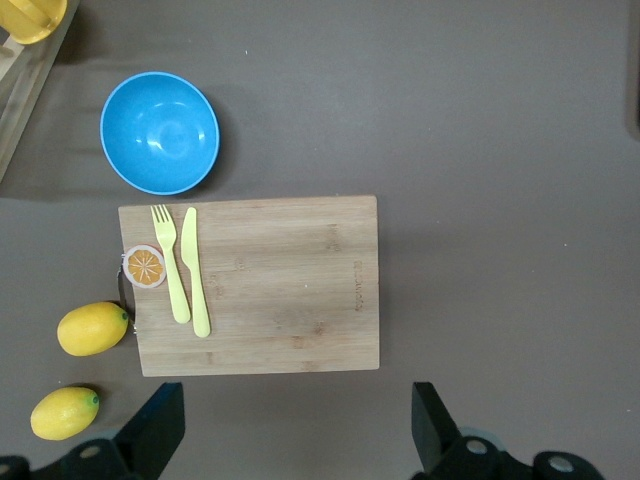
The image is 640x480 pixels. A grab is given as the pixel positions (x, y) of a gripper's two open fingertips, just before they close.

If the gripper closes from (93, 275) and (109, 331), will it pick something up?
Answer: No

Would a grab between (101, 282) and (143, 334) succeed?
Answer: No

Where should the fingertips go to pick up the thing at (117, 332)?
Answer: [[76, 299], [118, 351]]

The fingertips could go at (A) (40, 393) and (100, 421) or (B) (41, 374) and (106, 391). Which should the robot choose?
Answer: A

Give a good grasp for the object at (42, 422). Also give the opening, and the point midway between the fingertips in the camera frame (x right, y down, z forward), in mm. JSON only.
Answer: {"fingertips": [[45, 387], [94, 430]], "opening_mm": 89, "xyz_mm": [-346, 226, 525]}

